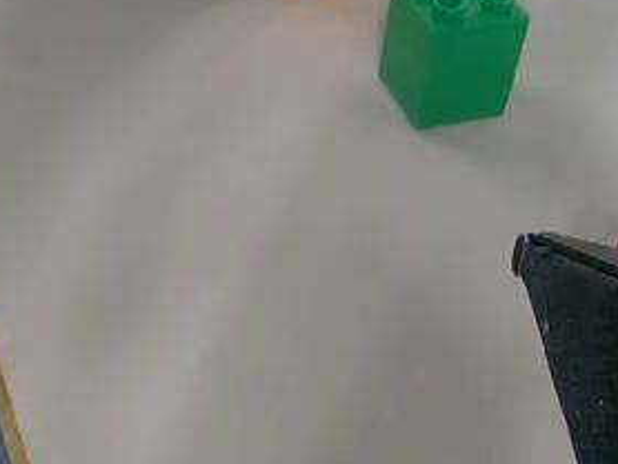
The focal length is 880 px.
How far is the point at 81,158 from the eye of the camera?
10.51 inches

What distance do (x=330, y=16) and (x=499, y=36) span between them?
3.10 inches

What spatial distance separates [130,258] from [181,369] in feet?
0.13

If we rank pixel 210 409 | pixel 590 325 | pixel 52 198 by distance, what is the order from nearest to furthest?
pixel 590 325 → pixel 210 409 → pixel 52 198

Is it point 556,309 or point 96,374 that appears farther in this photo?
point 96,374

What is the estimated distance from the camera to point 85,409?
206 millimetres

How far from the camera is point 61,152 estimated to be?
0.27 meters

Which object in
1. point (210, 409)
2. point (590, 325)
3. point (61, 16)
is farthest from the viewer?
point (61, 16)

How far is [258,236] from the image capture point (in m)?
0.25

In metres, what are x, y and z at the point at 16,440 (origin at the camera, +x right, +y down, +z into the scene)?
(-0.068, 0.049, 0.201)

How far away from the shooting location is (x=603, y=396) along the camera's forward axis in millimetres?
91

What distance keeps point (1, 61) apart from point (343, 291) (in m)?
0.15

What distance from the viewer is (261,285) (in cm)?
23.6

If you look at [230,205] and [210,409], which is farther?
[230,205]

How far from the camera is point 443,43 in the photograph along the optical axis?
26.4cm

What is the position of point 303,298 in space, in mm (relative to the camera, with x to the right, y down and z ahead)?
(-2, 17, 234)

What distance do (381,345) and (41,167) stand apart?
11.6cm

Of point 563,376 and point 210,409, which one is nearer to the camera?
point 563,376

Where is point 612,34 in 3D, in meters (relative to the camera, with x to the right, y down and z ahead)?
(0.106, -0.070, 0.326)

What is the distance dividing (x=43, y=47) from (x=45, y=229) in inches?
3.63

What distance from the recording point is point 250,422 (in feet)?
0.68

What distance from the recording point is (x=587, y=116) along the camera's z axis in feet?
0.96

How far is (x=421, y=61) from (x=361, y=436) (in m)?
0.12
